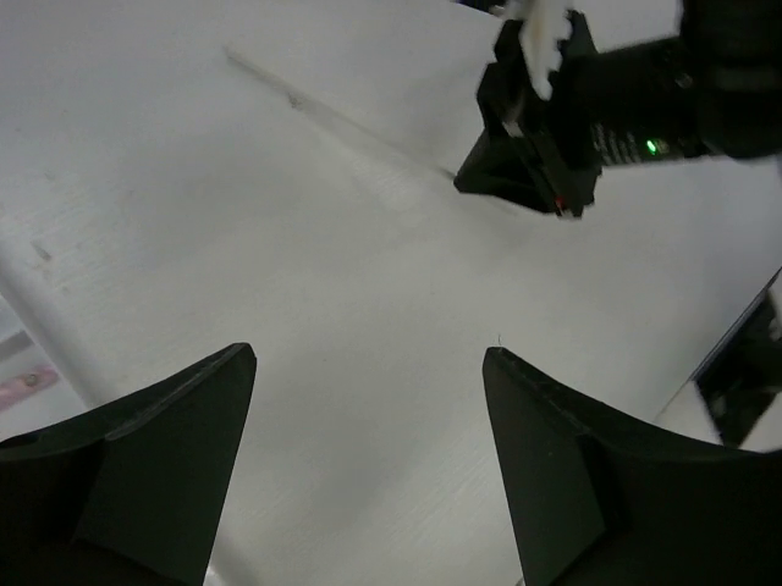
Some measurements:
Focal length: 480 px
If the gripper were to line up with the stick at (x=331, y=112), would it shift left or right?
Left.
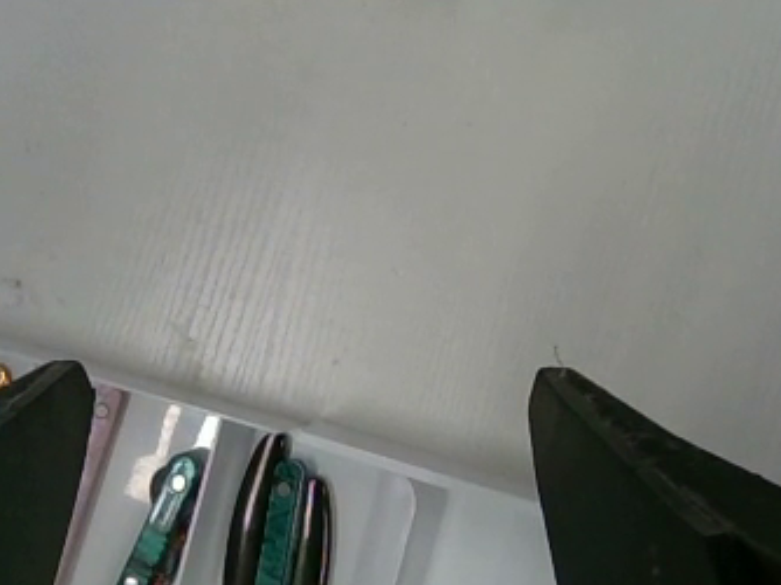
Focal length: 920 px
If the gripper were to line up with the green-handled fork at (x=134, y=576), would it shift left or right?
Left.
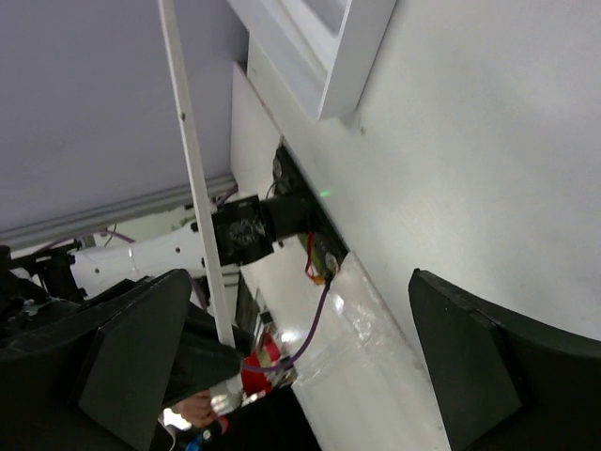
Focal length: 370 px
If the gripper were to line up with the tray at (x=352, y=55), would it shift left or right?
Right.
